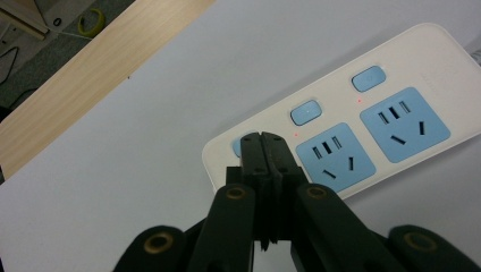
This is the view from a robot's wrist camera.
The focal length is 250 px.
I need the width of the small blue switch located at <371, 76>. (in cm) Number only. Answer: 1.1
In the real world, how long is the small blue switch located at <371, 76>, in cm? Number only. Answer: 1.8
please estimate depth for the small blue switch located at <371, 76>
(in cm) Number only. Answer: 14.7
